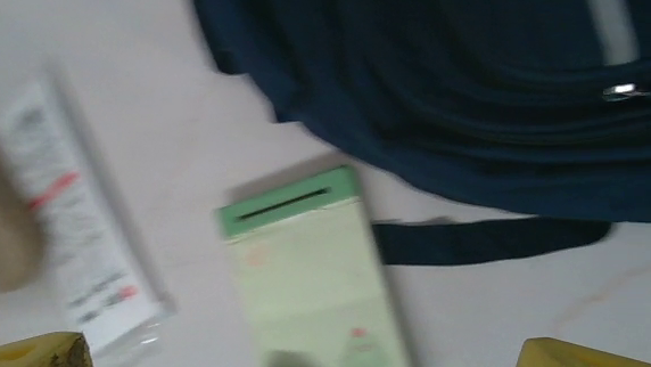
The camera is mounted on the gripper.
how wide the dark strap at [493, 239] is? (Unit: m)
About 0.023 m
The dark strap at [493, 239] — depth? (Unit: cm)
About 24.9 cm
